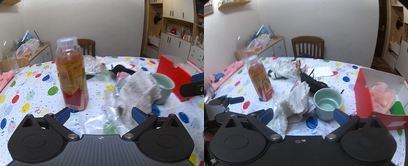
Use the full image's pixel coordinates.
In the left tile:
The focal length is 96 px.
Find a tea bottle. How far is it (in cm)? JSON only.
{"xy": [72, 76], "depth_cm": 19.6}
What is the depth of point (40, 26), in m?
0.836
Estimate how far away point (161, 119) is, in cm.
8.1
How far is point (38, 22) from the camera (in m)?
0.804
